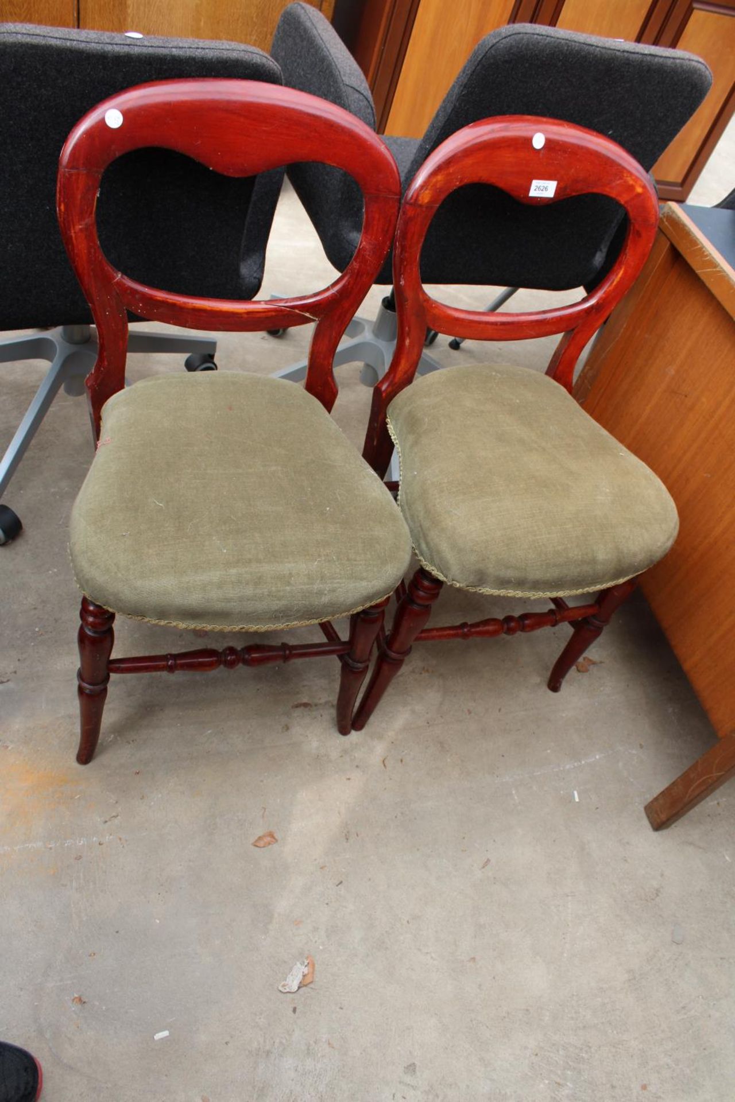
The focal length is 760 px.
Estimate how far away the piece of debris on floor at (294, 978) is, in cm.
97.6
